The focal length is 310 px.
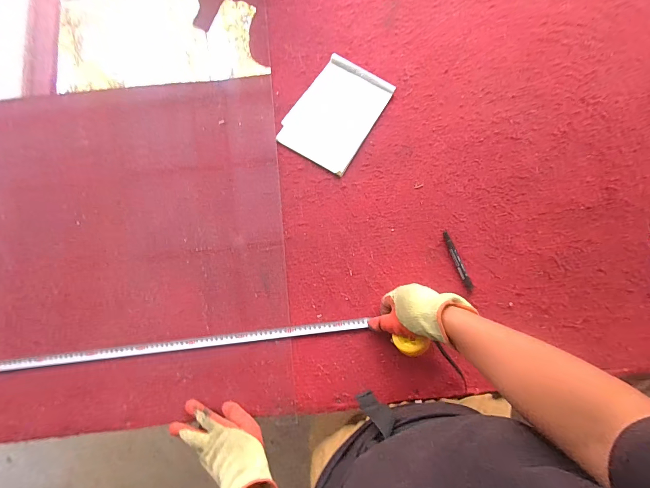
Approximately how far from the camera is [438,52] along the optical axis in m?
0.79

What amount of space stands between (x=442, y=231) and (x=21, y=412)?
0.92 m

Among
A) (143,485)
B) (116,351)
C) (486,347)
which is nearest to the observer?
(486,347)

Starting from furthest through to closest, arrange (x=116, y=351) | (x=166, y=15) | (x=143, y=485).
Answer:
(x=143, y=485), (x=166, y=15), (x=116, y=351)

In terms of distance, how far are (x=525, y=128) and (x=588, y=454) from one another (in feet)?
2.23

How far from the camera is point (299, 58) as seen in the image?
78.1 centimetres

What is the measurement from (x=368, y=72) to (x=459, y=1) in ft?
1.14

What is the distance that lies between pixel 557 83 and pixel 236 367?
100.3cm

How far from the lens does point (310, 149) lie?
71.6cm

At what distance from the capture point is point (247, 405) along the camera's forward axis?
605 millimetres

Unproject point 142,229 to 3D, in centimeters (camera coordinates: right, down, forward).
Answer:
(-39.8, -3.1, 67.8)

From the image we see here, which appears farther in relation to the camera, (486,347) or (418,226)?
(418,226)

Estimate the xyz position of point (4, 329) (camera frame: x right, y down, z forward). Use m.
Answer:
(-0.636, 0.169, 0.615)

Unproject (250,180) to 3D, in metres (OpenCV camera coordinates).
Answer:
(-0.167, -0.144, 0.701)

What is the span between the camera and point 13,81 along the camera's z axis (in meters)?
0.80

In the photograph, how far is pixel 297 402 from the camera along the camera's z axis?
1.975ft

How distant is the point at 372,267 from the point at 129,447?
146.4 centimetres

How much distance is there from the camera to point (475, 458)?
29.4cm

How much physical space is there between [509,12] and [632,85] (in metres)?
0.35

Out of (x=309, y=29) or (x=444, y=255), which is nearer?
(x=444, y=255)

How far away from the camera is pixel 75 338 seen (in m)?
0.61

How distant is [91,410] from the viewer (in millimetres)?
592

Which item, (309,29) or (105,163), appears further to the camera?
(309,29)
